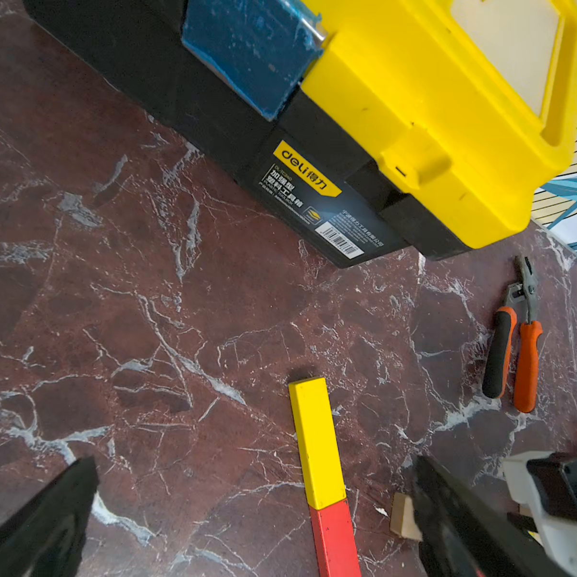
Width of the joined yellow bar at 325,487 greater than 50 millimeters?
no
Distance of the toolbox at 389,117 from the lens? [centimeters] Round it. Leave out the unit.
16
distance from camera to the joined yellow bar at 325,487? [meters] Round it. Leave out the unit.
0.26
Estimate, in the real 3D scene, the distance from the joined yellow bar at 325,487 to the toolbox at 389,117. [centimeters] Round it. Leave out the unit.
25
